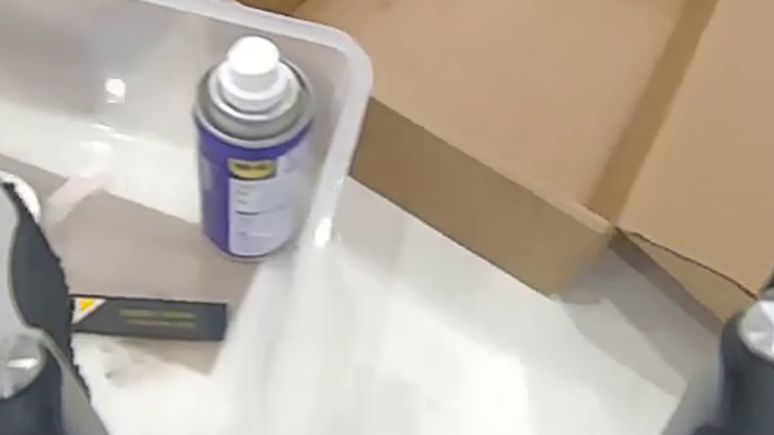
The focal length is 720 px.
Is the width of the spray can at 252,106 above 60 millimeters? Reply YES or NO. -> NO
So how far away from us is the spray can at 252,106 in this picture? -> Looking through the camera, the spray can at 252,106 is about 24.8 centimeters away.
